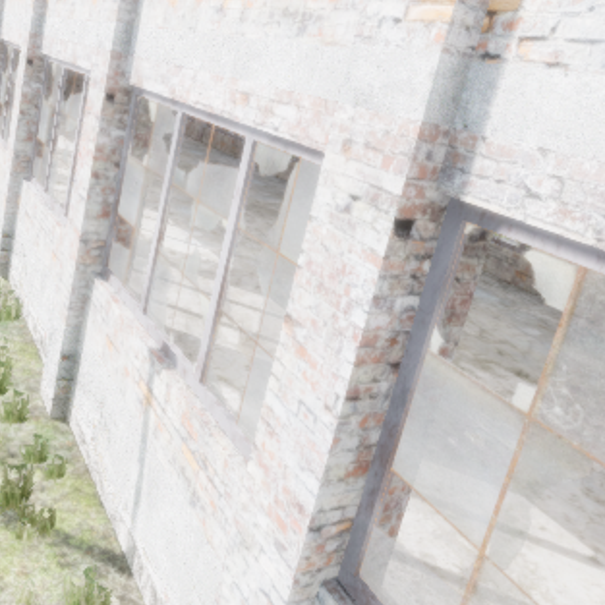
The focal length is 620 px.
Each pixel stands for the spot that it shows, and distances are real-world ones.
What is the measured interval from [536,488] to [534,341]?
15.9 ft

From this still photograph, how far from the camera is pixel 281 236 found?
1365cm

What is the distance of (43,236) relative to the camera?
28.7 feet

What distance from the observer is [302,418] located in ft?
11.3

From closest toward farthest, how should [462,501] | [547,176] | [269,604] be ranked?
[547,176] → [269,604] → [462,501]

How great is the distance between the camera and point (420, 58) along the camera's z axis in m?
2.73

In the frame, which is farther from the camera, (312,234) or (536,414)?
(536,414)

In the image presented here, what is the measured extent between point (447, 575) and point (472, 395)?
11.5 feet

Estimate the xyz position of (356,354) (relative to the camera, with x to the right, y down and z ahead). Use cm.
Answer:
(24, 23, 311)

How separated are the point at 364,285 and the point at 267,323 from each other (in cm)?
579

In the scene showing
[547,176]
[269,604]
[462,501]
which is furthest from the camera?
[462,501]

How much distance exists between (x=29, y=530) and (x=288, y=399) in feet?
11.6

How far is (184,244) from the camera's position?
11.3 metres

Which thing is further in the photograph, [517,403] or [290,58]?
[517,403]

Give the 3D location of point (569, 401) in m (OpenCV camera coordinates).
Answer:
(3.43, 1.19, 9.08)

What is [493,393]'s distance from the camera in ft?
28.3

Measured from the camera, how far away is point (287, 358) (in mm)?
3558

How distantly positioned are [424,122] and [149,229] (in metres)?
9.60

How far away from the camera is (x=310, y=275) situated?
11.1ft

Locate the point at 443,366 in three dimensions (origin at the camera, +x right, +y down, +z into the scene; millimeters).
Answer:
(722, 306, 3532)

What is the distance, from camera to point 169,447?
17.1ft

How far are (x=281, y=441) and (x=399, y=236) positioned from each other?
1381 millimetres

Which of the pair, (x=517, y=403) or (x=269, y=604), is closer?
(x=269, y=604)
